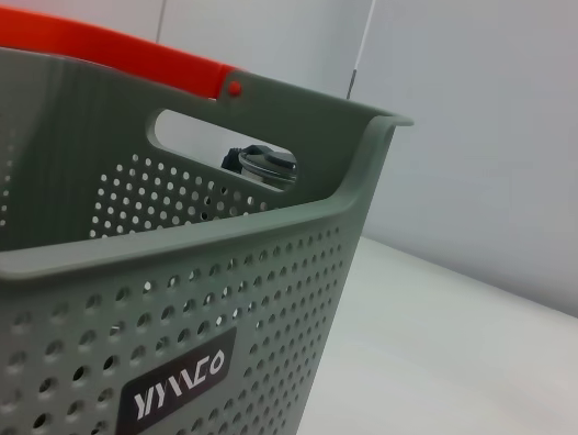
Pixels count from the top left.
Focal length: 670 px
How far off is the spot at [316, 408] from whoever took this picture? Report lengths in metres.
I'd estimate 0.421 metres.
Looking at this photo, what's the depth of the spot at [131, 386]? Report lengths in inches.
It's about 7.5 inches away.
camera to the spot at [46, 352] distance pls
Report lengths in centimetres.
It's roughly 15.9 centimetres from the lens.
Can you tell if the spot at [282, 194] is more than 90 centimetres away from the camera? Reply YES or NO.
NO
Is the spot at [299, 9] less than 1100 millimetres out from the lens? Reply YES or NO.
YES
